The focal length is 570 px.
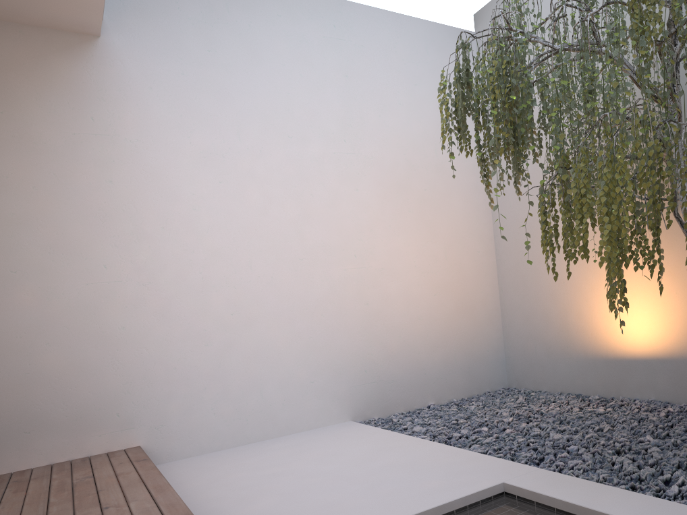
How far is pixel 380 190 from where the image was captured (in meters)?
4.59

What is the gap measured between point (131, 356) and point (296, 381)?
3.28 ft

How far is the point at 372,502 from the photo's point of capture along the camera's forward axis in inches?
90.7

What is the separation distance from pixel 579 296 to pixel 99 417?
3.15 m

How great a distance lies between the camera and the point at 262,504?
8.42ft

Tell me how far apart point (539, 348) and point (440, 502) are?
2579 millimetres

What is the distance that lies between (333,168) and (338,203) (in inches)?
10.4

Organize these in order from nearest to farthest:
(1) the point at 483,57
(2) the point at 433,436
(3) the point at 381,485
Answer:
(3) the point at 381,485 < (1) the point at 483,57 < (2) the point at 433,436

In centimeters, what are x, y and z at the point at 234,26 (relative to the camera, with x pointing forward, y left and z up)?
(433, 72, 156)

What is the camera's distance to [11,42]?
3.86 meters

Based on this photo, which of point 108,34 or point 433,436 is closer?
point 433,436

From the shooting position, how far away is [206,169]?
4137mm

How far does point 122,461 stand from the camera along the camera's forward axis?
336cm

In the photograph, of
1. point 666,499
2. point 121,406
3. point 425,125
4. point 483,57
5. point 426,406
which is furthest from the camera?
point 425,125

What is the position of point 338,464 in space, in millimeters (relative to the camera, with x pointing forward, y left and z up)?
(3021, 9, -1083)

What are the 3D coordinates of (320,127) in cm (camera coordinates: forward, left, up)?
(447, 17, 96)

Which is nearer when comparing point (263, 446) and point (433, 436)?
point (433, 436)

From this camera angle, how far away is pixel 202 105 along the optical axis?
13.7 feet

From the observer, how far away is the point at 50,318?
3.72 meters

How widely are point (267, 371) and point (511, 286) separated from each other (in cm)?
208

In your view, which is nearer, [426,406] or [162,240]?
[162,240]

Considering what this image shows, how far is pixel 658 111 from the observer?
1840 millimetres

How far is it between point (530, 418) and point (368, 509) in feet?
5.34
